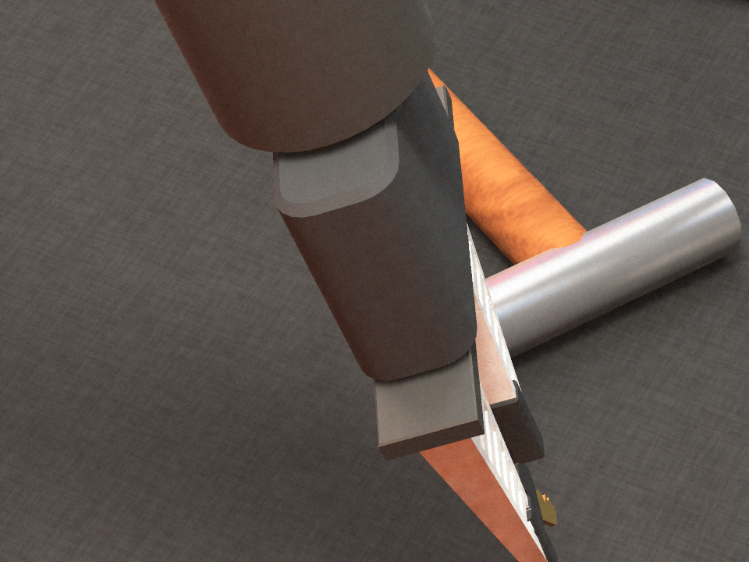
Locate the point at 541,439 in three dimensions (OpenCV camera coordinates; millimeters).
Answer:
(45, 43, 732)

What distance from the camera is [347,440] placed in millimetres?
850

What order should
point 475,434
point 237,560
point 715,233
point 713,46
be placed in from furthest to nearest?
point 713,46 → point 715,233 → point 237,560 → point 475,434

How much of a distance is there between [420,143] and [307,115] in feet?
0.14

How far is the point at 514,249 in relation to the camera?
2.904ft

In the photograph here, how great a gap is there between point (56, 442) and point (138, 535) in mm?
46

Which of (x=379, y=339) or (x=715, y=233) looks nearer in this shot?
(x=379, y=339)

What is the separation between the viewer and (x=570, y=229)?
87.8cm

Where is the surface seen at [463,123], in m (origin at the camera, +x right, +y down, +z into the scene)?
(0.030, -0.053, 0.913)

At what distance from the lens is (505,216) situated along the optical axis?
88.8 centimetres

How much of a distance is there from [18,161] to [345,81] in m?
0.37

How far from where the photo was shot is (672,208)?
34.78 inches

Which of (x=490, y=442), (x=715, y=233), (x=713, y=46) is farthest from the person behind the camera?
(x=713, y=46)

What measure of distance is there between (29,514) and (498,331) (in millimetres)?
188

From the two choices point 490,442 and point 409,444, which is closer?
point 409,444

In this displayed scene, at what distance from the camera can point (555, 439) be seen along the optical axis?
0.85 metres

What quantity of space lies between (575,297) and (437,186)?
24.5 cm

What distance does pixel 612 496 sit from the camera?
834 millimetres

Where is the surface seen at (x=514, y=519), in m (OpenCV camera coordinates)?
(0.034, 0.059, 0.669)

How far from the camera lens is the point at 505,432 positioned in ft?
2.37

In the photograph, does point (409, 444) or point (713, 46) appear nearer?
point (409, 444)

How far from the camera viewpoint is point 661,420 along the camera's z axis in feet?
2.81

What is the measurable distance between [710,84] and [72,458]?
0.898 feet
